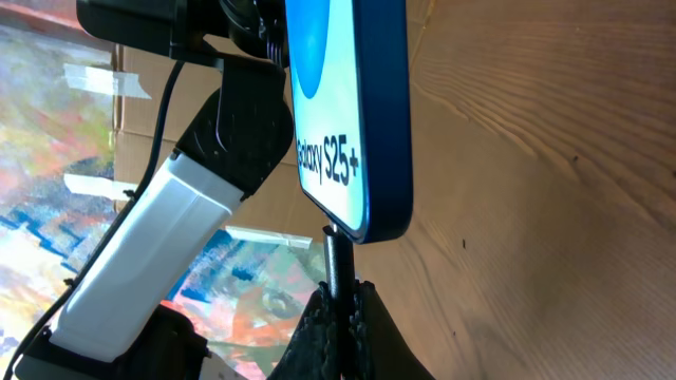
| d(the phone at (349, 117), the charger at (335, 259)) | 41 millimeters |
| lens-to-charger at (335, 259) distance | 84 millimeters |
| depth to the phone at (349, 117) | 55 millimeters |
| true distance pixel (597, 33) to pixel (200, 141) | 382 millimeters |
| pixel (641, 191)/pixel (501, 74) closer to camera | pixel (641, 191) |
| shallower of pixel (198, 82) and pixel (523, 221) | pixel (523, 221) |
